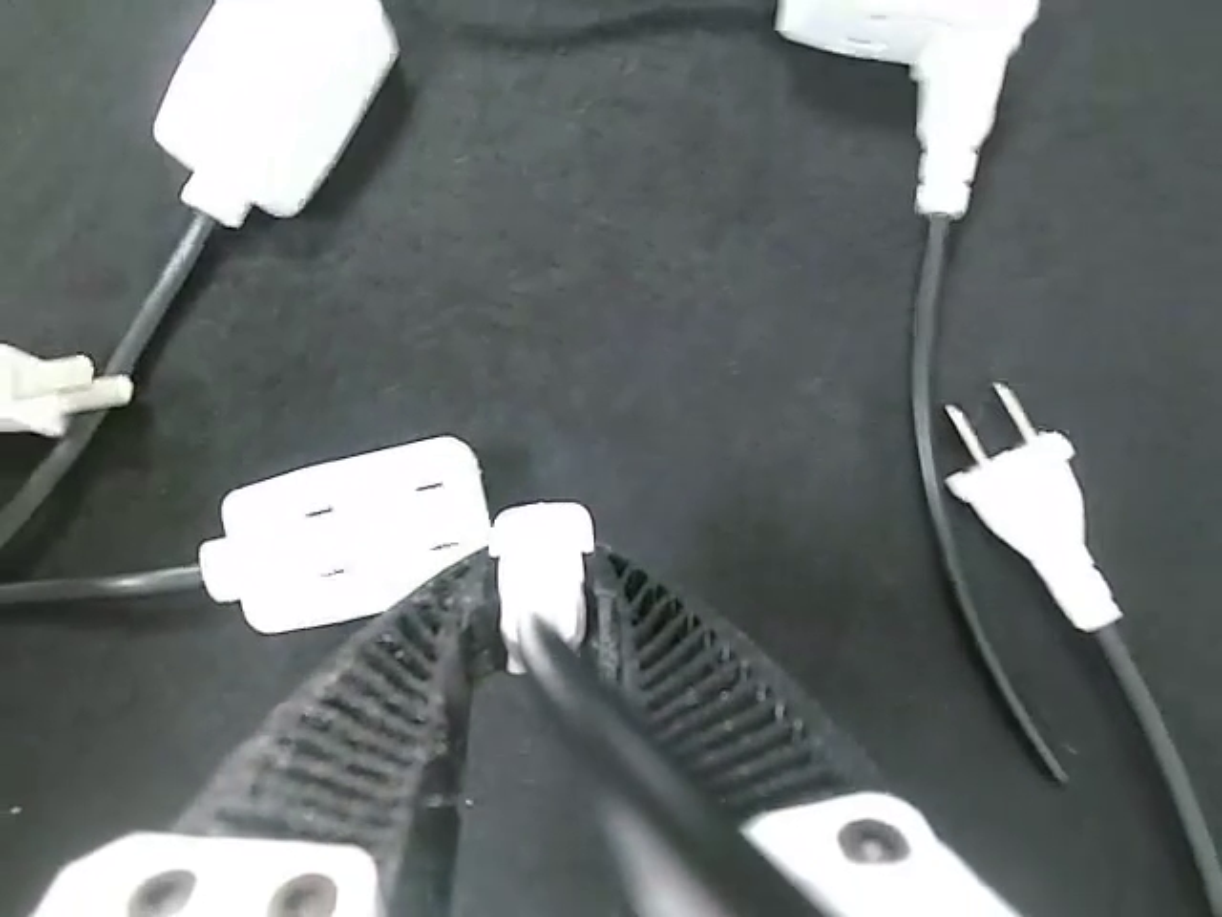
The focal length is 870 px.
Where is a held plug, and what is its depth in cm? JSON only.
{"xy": [541, 553], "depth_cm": 12.6}
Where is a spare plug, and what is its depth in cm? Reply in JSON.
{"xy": [1030, 501], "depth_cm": 18.7}
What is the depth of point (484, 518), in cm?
17.6
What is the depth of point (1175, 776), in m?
0.189
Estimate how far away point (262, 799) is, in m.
0.083
